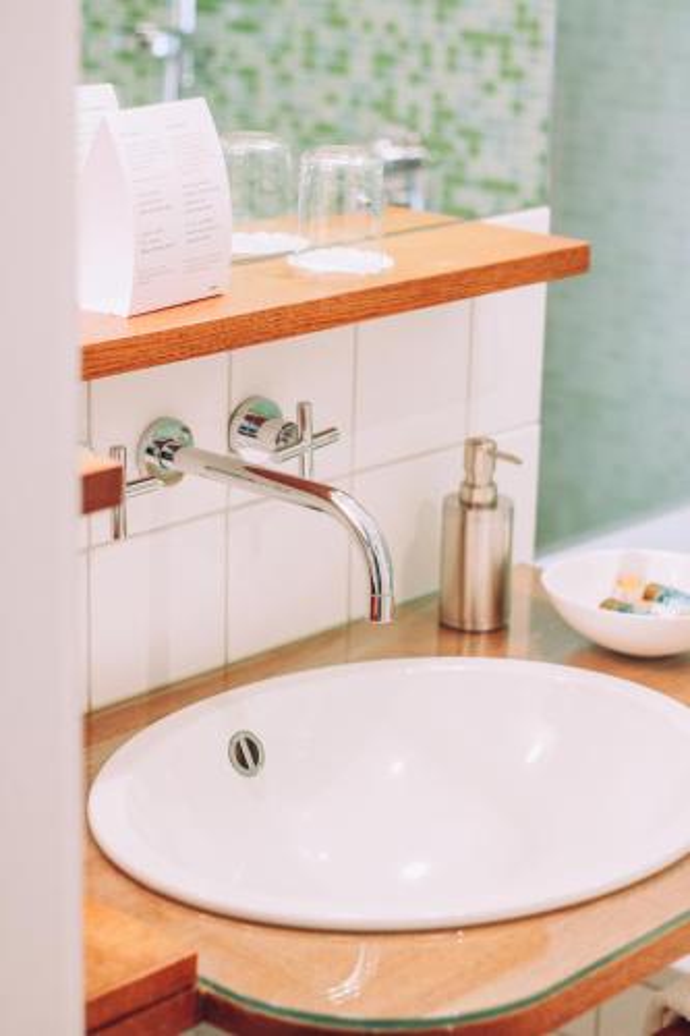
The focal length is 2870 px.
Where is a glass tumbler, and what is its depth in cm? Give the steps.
Location: (340, 212)
Endpoints: (340, 146), (340, 272)
Size in the image = 272 - 146 = 126 px
Real size ≈ 10.3 cm
Distance = focal length × real size / size in the image = 2870 × 10.3 / 126 = 234.6 cm
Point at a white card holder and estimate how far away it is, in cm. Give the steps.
Location: (154, 210)
Endpoints: (139, 311), (173, 102)
Size in the image = √((173 - 139)² + (311 - 102)²) = 212 px
Real size ≈ 15.8 cm
Distance = focal length × real size / size in the image = 2870 × 15.8 / 212 = 213.9 cm
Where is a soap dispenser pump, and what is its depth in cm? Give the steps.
Location: (477, 543)
Endpoints: (473, 630), (483, 436)
Size in the image = √((483 - 473)² + (630 - 436)²) = 194 px
Real size ≈ 16.8 cm
Distance = focal length × real size / size in the image = 2870 × 16.8 / 194 = 248.5 cm
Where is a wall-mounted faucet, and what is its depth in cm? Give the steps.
Location: (262, 479)
Endpoints: (150, 425), (382, 533)
Size in the image = √((382 - 150)² + (533 - 425)²) = 256 px
Real size ≈ 20.1 cm
Distance = focal length × real size / size in the image = 2870 × 20.1 / 256 = 225.3 cm
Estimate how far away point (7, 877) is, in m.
1.69
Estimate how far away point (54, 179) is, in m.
1.61
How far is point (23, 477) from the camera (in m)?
1.64
